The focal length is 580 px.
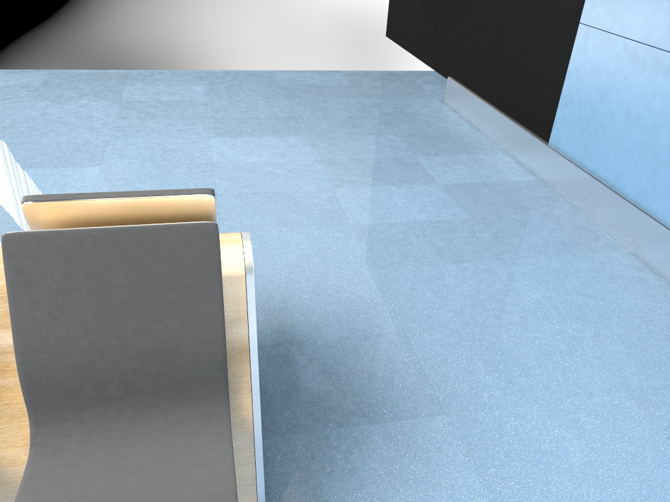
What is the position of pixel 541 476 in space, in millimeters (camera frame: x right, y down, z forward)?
(683, 746, 1920)

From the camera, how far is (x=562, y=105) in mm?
3846

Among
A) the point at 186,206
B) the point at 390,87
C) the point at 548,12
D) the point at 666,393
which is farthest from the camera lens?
the point at 390,87

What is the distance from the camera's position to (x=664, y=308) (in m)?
2.80

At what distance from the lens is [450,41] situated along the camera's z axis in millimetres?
6251

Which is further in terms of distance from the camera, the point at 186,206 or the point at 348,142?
the point at 348,142

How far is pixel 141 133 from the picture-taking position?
14.5 feet

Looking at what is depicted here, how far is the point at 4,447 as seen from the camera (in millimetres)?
1477

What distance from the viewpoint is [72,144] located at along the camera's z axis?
417 cm

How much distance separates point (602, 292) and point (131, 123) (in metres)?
3.62

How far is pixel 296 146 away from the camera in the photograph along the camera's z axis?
4.38 m

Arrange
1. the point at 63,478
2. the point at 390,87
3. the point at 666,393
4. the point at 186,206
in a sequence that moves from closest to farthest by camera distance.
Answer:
the point at 63,478, the point at 186,206, the point at 666,393, the point at 390,87

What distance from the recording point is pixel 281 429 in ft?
6.66

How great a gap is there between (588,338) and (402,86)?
4064 mm

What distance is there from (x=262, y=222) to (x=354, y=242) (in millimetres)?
554

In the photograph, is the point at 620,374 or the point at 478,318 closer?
the point at 620,374

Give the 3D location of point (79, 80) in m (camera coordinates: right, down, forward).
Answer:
(-2.44, -1.63, 5.55)

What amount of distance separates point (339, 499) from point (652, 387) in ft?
4.51

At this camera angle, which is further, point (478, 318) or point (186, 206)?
point (478, 318)

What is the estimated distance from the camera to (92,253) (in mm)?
1376

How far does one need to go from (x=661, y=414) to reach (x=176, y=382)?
71.2 inches

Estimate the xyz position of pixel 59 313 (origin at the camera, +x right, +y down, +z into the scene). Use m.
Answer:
(-0.66, 0.15, 1.38)

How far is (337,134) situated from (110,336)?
348cm
